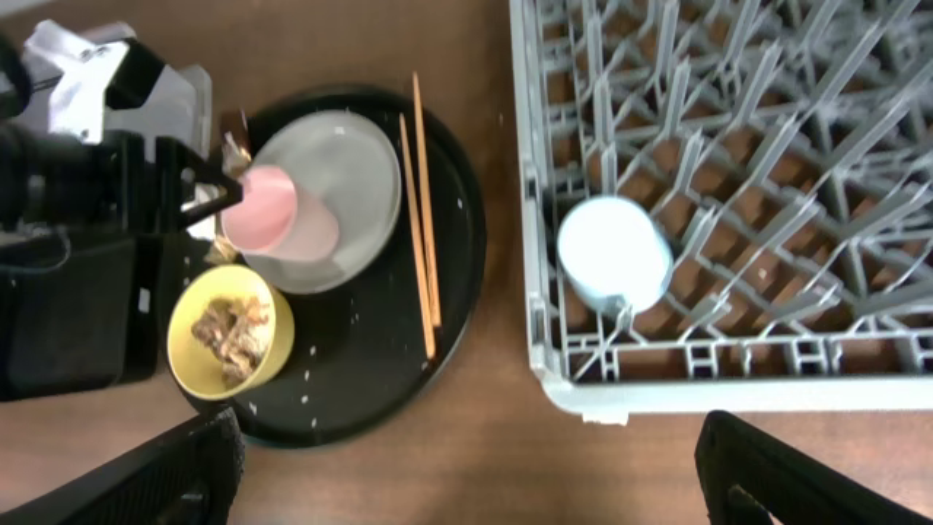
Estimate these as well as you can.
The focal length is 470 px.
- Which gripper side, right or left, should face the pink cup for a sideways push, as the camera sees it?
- Left.
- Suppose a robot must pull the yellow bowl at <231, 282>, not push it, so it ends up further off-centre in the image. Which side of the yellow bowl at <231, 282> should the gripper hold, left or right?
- Left.
